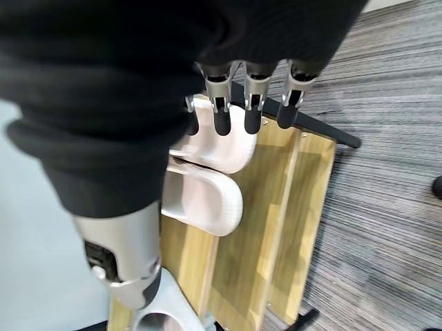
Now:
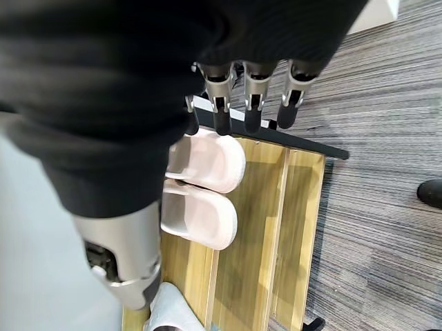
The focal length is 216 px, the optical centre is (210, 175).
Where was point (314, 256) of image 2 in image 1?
[315, 248]
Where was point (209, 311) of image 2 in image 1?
[204, 299]
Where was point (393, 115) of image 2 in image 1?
[413, 102]
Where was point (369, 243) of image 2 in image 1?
[373, 237]
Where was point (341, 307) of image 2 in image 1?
[338, 300]
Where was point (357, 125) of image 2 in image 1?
[373, 112]
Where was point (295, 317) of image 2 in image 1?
[290, 307]
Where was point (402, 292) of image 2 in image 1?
[403, 289]
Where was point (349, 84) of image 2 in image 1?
[367, 66]
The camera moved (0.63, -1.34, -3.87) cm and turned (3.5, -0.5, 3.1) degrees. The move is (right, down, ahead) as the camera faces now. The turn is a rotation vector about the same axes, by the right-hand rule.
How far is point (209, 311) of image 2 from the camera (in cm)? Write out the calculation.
Same point in image 1: (204, 299)
Lens distortion: small
Corrected for the turn = (204, 299) rotated by (-3.5, 0.5, -3.1) degrees = (213, 317)
Disparity in y = 317 - 311 = 6 px, too small to triangulate
Depth ≈ 38.2 cm
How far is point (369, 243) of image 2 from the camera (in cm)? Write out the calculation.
Same point in image 1: (373, 237)
Lens distortion: small
Corrected for the turn = (373, 237) rotated by (-3.5, 0.5, -3.1) degrees = (383, 243)
Disparity in x = 383 - 369 = 14 px
Pixels from centre = 383 - 210 = 173 px
Depth = (focal length * move right - pixels from centre * move ahead) / disparity = (216 * 0.63 - 173 * (-3.87)) / 14 = (136.08 - (-669.51)) / 14 = 805.59 / 14 = 57.5 cm
